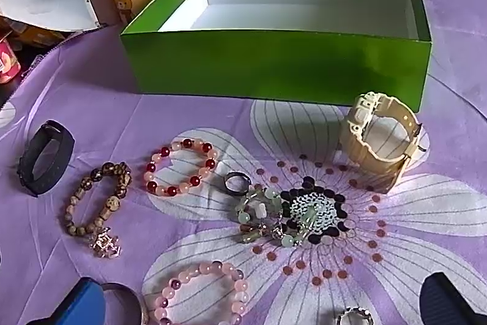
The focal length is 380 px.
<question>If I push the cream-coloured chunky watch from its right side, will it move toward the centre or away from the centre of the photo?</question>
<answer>toward the centre</answer>
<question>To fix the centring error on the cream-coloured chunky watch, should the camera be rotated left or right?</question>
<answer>right</answer>
